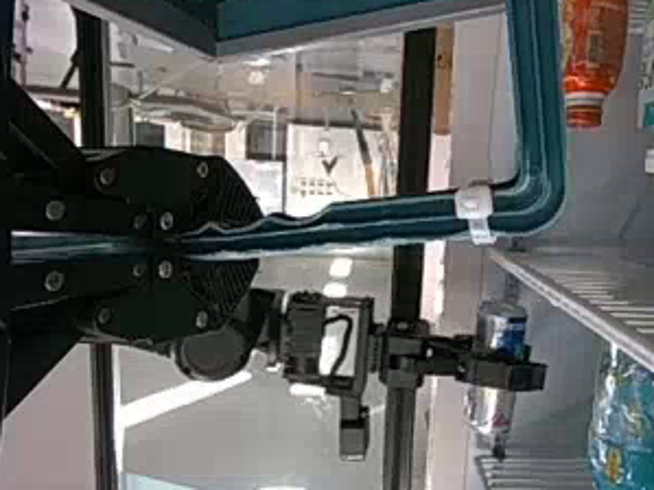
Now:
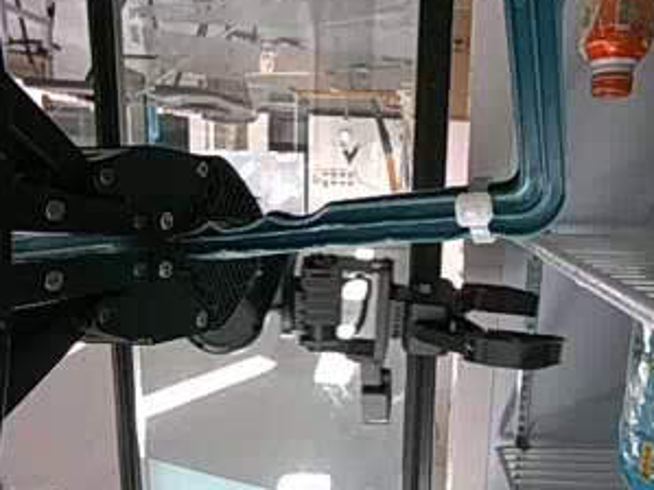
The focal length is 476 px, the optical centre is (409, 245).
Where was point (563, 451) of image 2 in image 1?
[535, 461]
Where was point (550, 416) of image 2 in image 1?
[525, 428]
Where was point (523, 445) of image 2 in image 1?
[500, 454]
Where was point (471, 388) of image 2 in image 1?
[450, 397]
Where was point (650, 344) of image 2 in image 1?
[616, 359]
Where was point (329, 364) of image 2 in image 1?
hidden
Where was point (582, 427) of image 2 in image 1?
[554, 437]
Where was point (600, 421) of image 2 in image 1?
[571, 431]
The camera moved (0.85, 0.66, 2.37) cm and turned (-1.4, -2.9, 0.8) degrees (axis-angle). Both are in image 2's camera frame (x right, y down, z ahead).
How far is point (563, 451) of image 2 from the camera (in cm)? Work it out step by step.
Same point in image 1: (535, 461)
Lens distortion: small
With the camera's turn undone = (535, 461) rotated by (1.4, 2.9, -0.8) degrees = (563, 448)
Parallax in y = 448 − 451 = -3 px, too small to triangulate
Estimated depth ≈ 62.1 cm
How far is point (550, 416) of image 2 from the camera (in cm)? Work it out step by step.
Same point in image 1: (525, 428)
Lens distortion: small
With the camera's turn undone = (525, 428) rotated by (1.4, 2.9, -0.8) degrees = (552, 415)
Parallax in x = 552 − 550 = 2 px, too small to triangulate
Estimated depth ≈ 62.3 cm
